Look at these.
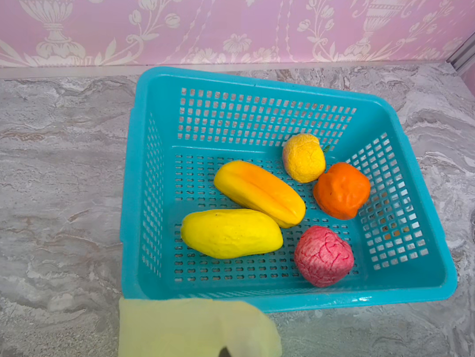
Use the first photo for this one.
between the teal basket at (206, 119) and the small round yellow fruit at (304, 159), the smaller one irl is the small round yellow fruit.
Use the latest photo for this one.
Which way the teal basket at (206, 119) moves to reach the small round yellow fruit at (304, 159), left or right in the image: right.
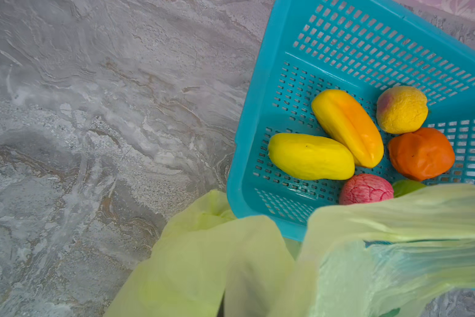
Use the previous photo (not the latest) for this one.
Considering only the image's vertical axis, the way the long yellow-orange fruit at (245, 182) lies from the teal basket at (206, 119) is down.
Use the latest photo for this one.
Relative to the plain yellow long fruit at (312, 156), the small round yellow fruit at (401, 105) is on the right in the image.
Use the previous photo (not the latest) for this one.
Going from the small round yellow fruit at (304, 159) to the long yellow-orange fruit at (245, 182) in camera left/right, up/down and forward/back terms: 8.2 centimeters left, 2.9 centimeters down and 2.6 centimeters back.
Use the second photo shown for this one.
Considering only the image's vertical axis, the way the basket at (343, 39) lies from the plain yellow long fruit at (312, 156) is up.
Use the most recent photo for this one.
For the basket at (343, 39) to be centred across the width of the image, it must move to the left.
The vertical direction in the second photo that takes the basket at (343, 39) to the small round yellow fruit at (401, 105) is down.
